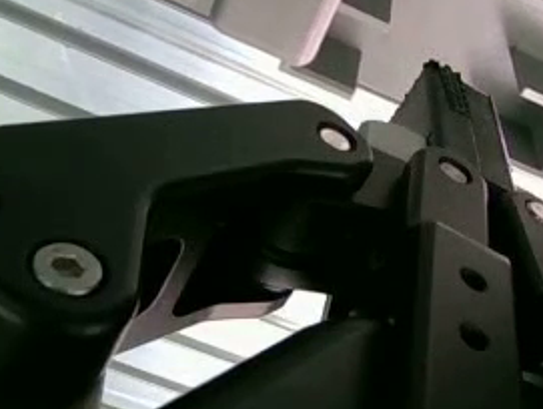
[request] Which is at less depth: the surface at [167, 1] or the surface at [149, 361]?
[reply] the surface at [167, 1]
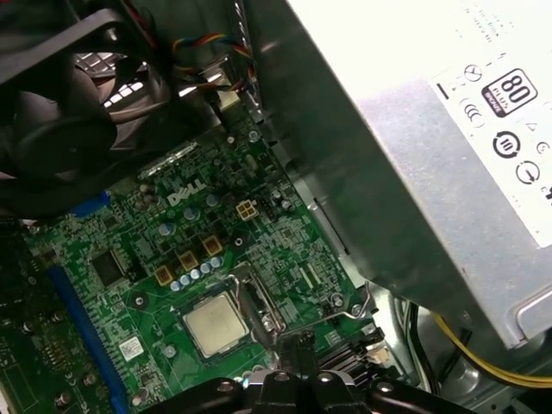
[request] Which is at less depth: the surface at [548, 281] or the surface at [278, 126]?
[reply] the surface at [548, 281]
